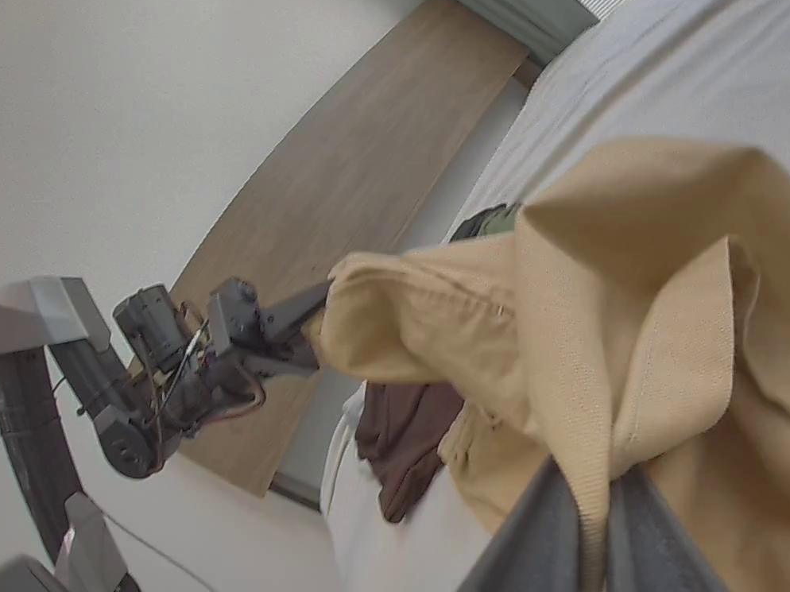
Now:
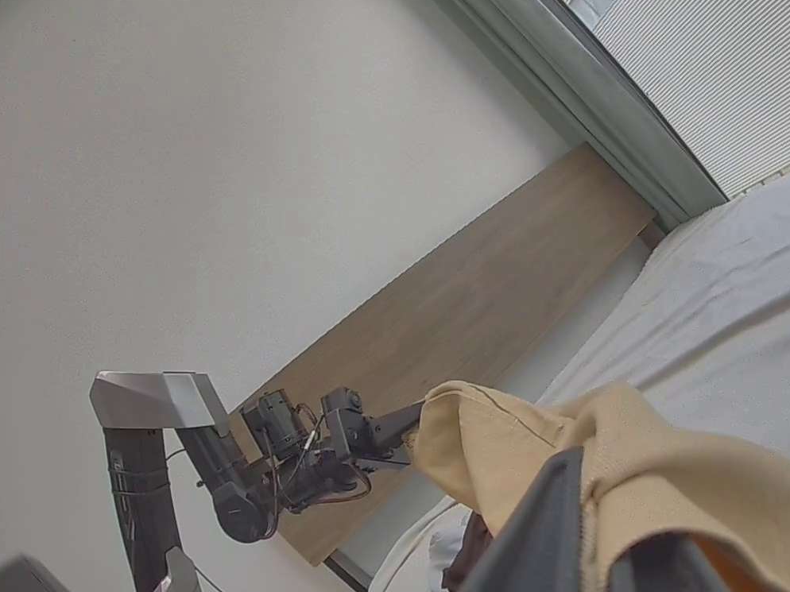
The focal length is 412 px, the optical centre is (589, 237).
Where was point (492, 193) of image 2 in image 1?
[347, 61]
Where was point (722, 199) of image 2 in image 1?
[595, 20]
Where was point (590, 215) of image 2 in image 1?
[458, 62]
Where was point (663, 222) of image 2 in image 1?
[537, 58]
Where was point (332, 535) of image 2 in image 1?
[266, 459]
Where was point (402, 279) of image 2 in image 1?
[265, 168]
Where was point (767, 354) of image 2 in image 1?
[644, 103]
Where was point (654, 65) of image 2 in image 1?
out of view
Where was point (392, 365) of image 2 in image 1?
[275, 260]
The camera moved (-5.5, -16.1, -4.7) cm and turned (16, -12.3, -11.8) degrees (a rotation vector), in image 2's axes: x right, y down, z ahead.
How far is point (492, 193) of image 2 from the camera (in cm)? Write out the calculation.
Match in image 1: (347, 61)
Lens distortion: too large to triangulate
Depth ~ 136.4 cm
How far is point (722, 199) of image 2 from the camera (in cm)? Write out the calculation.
Match in image 1: (595, 20)
Lens distortion: too large to triangulate
Depth ~ 137.9 cm
